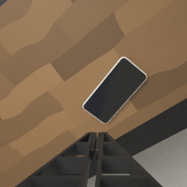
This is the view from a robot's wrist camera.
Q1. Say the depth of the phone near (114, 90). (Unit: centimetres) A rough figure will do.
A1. approx. 39 cm

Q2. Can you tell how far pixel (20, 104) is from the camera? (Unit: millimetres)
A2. approx. 437 mm

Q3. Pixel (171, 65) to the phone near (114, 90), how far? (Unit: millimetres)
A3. approx. 125 mm

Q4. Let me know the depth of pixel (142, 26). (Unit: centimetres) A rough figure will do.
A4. approx. 36 cm

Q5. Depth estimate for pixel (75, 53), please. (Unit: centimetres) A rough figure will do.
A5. approx. 39 cm

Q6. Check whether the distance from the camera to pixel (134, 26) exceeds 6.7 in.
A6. yes

